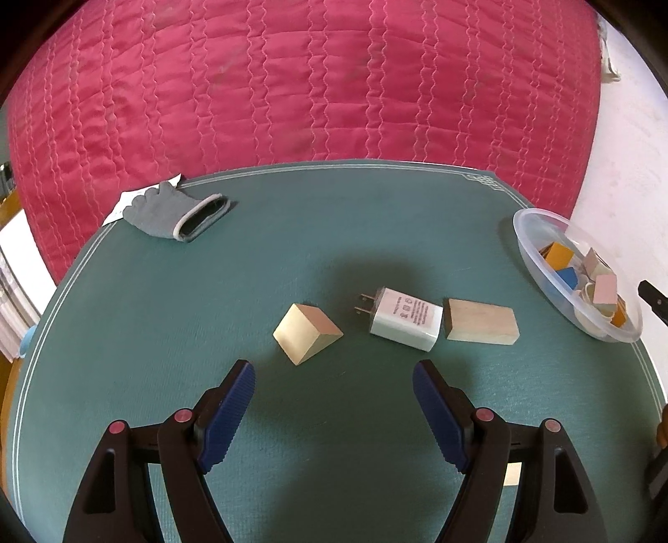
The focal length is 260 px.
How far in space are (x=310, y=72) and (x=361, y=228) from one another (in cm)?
30.8

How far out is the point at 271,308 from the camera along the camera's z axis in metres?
0.187

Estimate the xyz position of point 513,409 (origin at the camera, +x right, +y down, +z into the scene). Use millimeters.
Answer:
(119, 77, 129)

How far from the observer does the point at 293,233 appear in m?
0.254

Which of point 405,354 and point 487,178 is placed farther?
point 487,178

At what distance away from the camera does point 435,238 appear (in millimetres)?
254

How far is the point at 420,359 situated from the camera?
16.0 cm

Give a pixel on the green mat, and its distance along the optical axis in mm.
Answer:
(166,317), 178 mm

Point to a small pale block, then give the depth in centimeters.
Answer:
(512, 474), 9.9 centimeters

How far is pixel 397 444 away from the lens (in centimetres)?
12.2

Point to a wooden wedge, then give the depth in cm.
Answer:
(307, 333), 15.5 cm

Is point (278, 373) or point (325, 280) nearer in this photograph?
point (278, 373)

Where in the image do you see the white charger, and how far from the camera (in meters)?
[406,318], 0.155 meters

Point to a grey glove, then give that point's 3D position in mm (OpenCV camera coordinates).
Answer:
(178, 211), at (-197, -103, 266)

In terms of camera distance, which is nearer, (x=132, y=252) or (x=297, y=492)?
(x=297, y=492)

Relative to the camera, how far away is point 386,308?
0.161 metres

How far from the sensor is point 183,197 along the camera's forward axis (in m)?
0.292

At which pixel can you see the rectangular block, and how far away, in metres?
[480, 321], 0.163 metres

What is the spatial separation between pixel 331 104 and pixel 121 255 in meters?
0.399

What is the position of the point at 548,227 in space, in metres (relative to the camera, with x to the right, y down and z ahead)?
(0.307, -0.096, 0.269)

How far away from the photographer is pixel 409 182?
14.15 inches

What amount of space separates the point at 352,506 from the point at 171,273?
241mm

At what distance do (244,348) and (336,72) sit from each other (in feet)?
1.440
